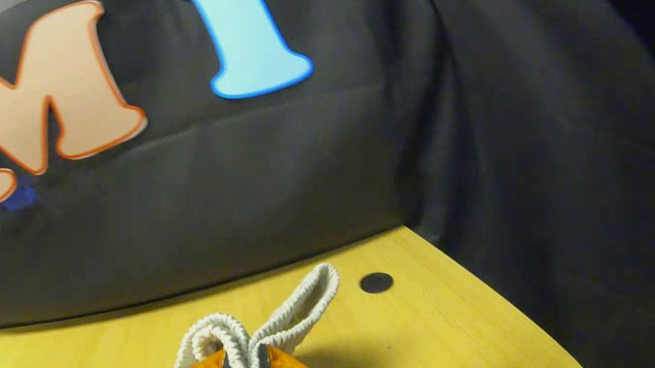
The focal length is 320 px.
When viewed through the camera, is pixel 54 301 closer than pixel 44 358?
No

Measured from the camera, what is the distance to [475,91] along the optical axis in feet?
2.057

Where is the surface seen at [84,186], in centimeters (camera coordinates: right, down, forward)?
(-38.2, -0.7, 38.6)

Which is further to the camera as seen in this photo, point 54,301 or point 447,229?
point 447,229

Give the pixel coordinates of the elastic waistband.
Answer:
[288, 325]

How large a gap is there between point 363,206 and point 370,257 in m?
0.109

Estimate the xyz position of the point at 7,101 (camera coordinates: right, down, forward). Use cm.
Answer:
(-49.0, -18.7, 28.3)

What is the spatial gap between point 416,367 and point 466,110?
0.602 m

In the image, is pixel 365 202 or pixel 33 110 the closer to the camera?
pixel 33 110

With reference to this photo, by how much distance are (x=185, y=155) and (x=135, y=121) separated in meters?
0.102

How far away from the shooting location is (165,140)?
430mm

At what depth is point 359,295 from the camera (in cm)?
45.0

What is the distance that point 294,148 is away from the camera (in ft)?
1.680

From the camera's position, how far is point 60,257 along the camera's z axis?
38.4 cm

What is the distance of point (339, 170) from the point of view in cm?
55.3

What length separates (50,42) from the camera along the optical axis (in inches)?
11.83

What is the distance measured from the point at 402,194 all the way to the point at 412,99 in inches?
8.56

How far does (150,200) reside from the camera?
0.435m
